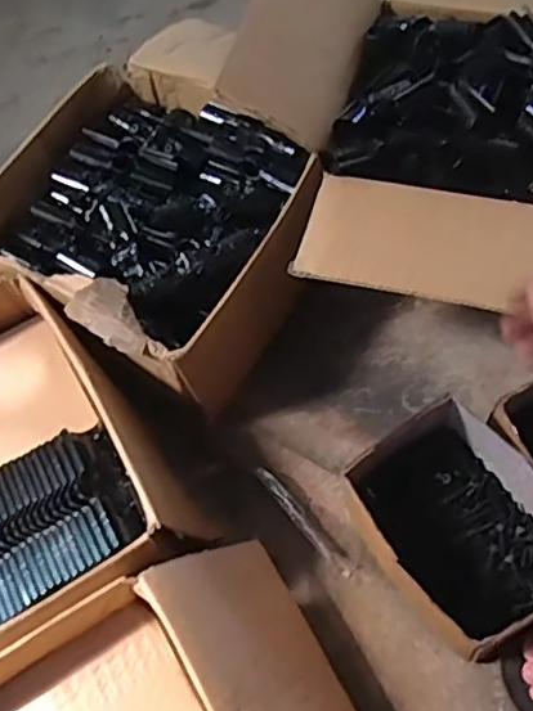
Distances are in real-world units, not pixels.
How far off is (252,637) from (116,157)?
54.5cm

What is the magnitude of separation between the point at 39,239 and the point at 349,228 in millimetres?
350

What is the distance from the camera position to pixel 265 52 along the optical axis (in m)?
0.745

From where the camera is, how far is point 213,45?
855 mm

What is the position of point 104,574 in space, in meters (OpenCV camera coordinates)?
(-0.129, 0.176, 0.592)

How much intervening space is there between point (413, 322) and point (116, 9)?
69.8 cm

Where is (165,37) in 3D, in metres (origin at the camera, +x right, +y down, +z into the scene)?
(-0.118, -0.378, 0.873)

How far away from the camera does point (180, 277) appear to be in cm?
75.9

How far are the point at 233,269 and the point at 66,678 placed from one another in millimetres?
415

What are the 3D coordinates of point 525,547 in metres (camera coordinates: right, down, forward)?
(0.247, 0.182, 0.674)

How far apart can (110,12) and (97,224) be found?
19.22 inches

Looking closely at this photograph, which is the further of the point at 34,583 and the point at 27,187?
the point at 27,187

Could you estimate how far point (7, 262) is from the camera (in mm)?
752

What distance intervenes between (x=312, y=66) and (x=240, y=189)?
0.510 ft

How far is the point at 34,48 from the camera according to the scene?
1.102m

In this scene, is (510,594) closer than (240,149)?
Yes

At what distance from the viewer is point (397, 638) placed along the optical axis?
0.660 metres

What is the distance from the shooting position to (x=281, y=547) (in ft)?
2.367

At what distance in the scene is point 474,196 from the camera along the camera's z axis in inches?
28.09

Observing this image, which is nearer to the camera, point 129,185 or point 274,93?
point 274,93

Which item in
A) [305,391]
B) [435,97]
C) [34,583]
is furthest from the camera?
[305,391]

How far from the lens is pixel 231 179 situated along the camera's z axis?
2.744 feet

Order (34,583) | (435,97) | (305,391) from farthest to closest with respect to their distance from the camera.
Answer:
(305,391), (435,97), (34,583)
